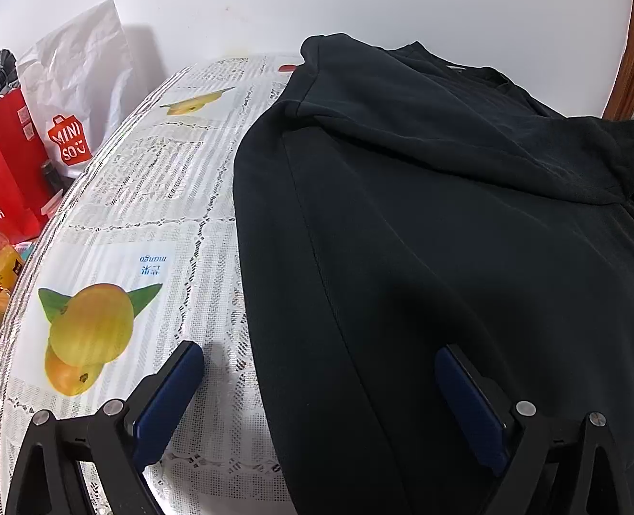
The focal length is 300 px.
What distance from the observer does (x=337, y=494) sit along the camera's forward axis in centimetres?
7.3

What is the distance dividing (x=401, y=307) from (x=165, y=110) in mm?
282

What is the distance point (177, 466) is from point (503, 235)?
19.6cm

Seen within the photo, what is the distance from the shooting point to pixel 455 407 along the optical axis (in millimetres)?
84

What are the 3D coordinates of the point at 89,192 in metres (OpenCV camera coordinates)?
(-0.167, -0.048, 0.165)

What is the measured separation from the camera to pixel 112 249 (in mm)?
133

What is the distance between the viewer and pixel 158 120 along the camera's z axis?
0.228m

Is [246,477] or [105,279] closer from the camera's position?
[246,477]

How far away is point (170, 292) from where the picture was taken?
4.73 inches

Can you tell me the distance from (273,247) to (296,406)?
7.1cm

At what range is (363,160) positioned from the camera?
7.32 inches

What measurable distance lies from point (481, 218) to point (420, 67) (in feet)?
1.023

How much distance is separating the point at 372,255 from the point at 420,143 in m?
0.103

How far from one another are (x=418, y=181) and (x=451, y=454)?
15.3 centimetres

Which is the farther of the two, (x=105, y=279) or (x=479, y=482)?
(x=105, y=279)

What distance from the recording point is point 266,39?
370mm

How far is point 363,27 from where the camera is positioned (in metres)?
0.356

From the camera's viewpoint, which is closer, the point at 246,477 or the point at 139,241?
the point at 246,477

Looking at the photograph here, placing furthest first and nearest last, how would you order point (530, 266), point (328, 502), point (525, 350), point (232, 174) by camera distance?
point (232, 174)
point (530, 266)
point (525, 350)
point (328, 502)

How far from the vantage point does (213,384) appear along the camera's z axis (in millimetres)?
98

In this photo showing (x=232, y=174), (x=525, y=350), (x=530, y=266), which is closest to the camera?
(x=525, y=350)

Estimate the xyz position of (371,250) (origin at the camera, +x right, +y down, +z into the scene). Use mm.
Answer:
(25, -3, 133)

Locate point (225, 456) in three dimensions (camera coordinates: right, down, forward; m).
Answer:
(-0.032, 0.069, 0.081)
